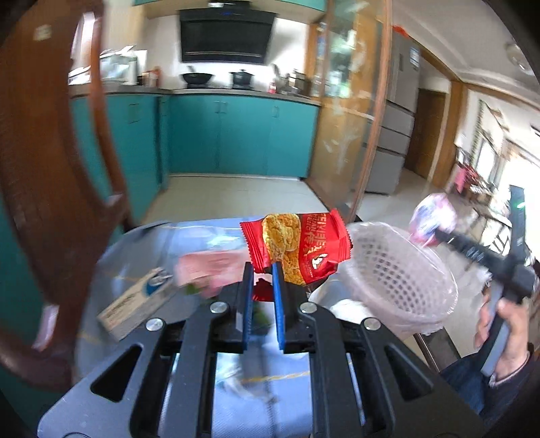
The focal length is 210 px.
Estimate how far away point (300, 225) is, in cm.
13.2
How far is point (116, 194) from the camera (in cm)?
34.4
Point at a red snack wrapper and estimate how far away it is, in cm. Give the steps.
Location: (310, 244)
Edges: (290, 213), (309, 283)
Apparent size = √((309 − 290)² + (283 − 213)²) = 73 px
True size ≈ 4.6 cm
Depth = focal length × true size / apparent size = 210 × 4.6 / 73 = 13.2 cm
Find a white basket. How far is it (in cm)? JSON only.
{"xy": [402, 280], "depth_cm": 42.0}
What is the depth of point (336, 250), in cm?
12.6
